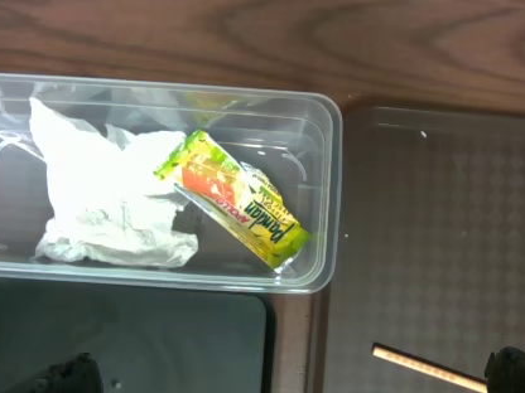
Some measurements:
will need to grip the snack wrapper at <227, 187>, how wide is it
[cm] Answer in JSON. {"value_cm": 5.6}
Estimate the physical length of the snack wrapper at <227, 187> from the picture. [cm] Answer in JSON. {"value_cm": 13.0}
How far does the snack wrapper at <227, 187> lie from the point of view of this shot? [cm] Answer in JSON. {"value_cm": 34.8}
